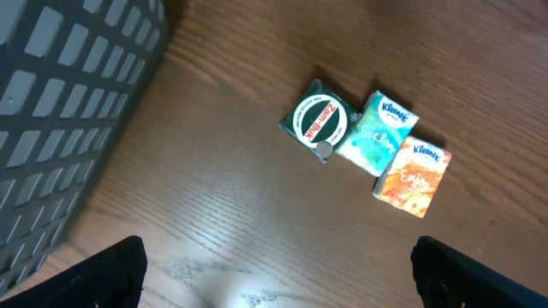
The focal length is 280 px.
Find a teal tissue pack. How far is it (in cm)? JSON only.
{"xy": [370, 146], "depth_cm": 28.0}
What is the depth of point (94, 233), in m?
0.322
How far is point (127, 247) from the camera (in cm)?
8.8
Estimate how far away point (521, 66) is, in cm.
30.2
